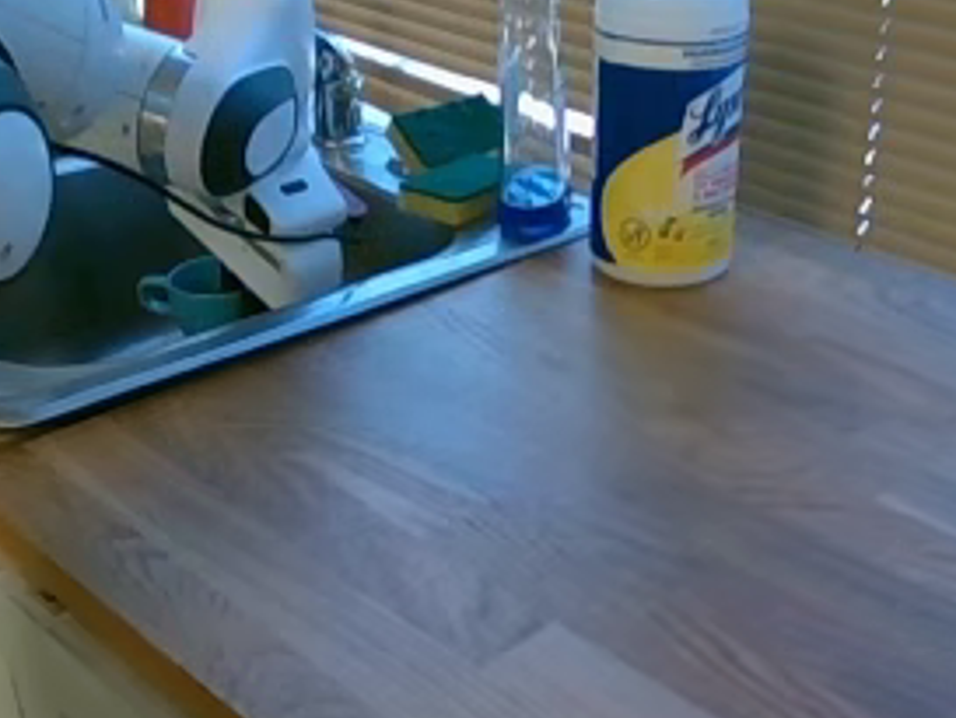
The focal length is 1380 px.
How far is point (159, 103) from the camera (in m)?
0.881
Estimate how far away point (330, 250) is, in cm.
102.9
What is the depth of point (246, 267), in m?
1.079
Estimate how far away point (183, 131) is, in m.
0.882
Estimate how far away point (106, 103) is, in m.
0.707
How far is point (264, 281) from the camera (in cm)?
106.5
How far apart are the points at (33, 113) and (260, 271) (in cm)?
51.6
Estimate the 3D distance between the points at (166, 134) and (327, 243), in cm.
17.0
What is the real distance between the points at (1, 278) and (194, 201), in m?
0.575
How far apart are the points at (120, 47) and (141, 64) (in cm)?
20.1
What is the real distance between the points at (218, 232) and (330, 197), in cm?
12.5
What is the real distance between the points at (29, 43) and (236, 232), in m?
0.448
